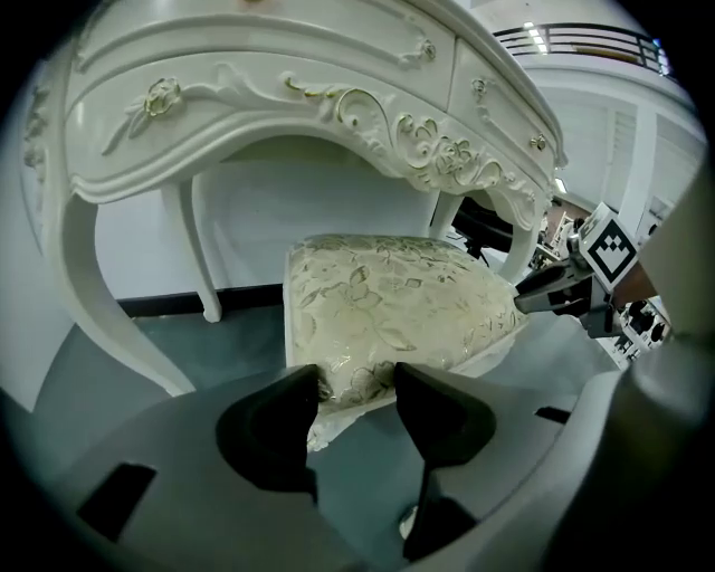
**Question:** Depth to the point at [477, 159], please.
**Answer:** Roughly 161 millimetres

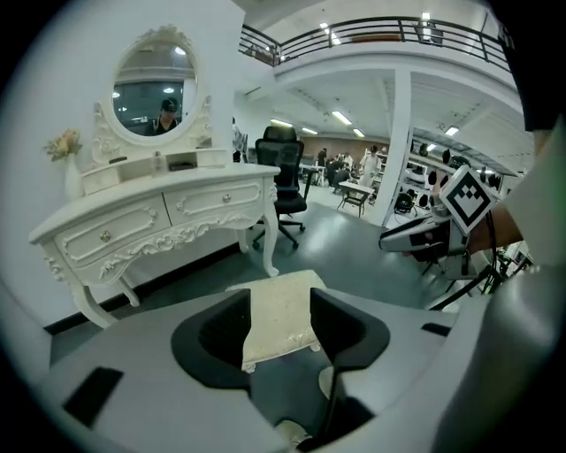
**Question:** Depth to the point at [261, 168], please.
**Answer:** Roughly 564 millimetres

